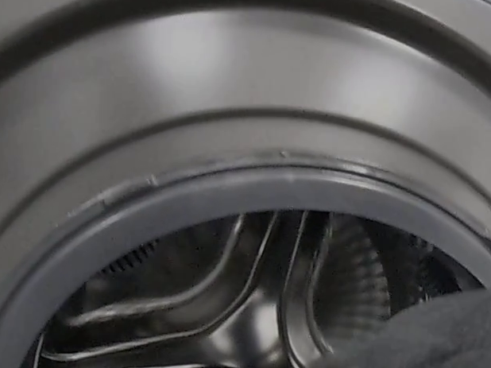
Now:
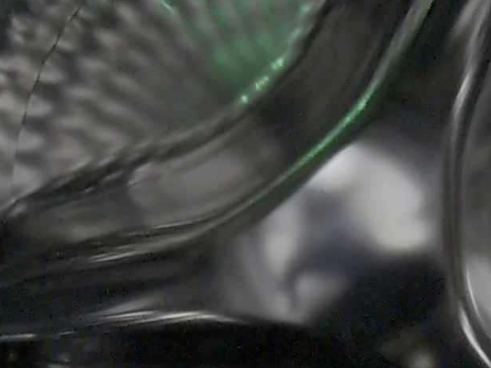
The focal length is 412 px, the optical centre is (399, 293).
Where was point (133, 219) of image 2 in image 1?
[151, 330]
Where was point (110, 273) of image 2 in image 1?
[149, 352]
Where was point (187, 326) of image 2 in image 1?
out of view
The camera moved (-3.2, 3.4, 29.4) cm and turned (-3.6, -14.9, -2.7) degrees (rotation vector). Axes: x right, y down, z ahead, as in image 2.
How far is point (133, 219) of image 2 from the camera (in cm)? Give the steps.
Same point in image 1: (151, 330)
Lens distortion: too large to triangulate
Depth by eye ≈ 14.8 cm
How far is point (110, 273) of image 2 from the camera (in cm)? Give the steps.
Same point in image 1: (149, 352)
Lens distortion: too large to triangulate
Depth by eye ≈ 15.0 cm
